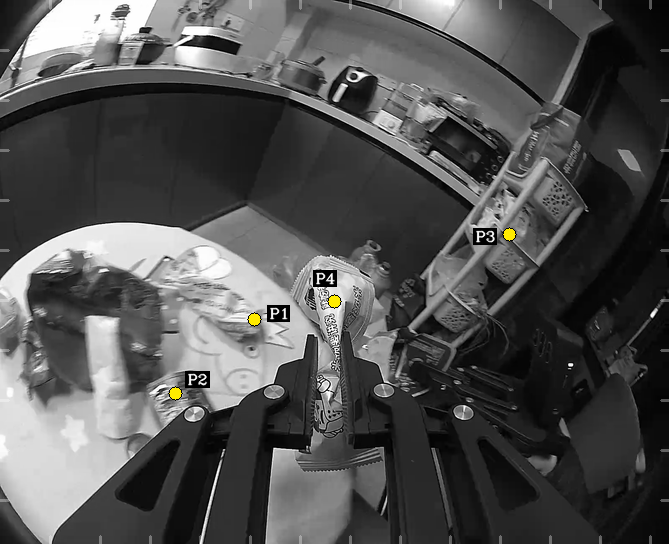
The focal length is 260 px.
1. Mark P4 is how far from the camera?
~5.1 inches.
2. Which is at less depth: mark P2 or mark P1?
Mark P2.
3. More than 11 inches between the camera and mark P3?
Yes.
